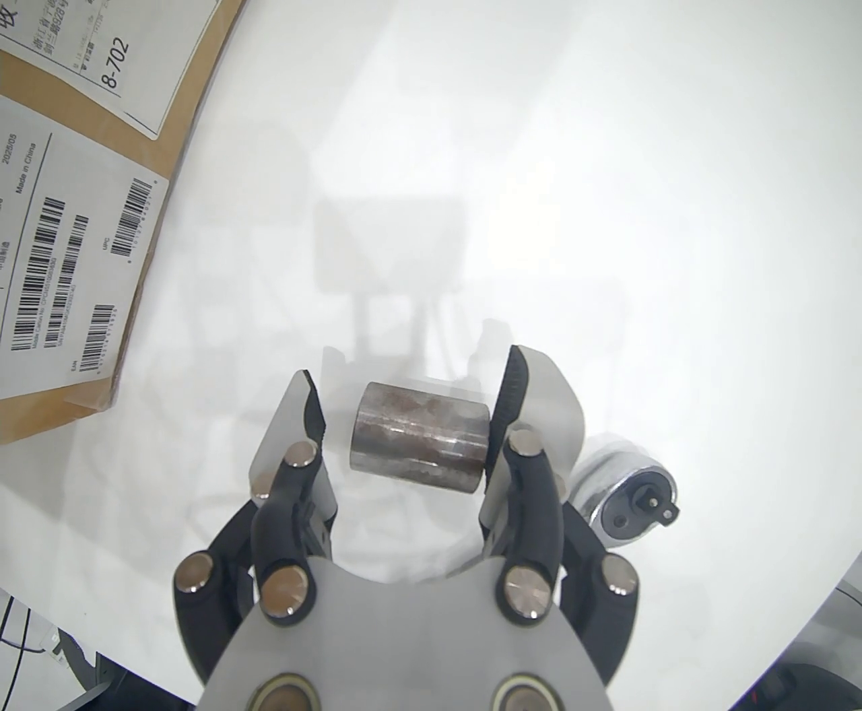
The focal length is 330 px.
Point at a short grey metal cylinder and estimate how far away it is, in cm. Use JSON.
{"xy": [423, 437], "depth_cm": 10.9}
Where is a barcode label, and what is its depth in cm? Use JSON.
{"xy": [139, 193], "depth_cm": 12.5}
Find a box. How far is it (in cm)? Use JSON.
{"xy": [103, 85], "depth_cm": 9.2}
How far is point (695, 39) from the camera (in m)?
0.119
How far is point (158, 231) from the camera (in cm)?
14.5
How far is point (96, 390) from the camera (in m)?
0.148
